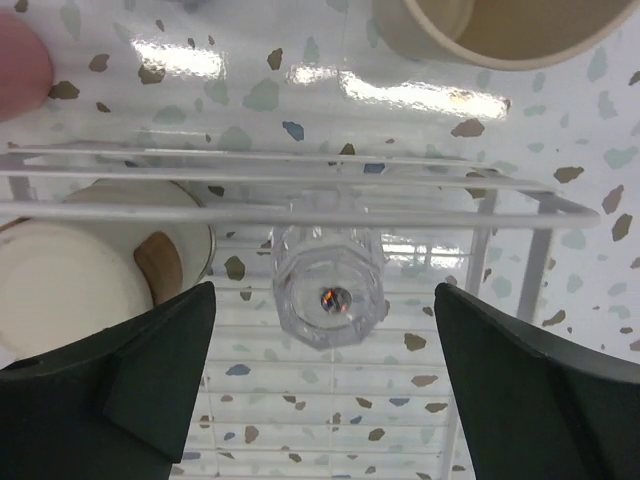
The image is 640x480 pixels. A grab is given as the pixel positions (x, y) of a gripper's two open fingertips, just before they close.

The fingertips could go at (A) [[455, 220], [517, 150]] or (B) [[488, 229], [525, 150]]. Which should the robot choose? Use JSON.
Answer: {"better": "A", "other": "slips"}

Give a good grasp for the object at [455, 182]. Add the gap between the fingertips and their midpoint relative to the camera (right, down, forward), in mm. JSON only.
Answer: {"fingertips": [[467, 160], [491, 206]], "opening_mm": 35, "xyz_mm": [95, -39, 247]}

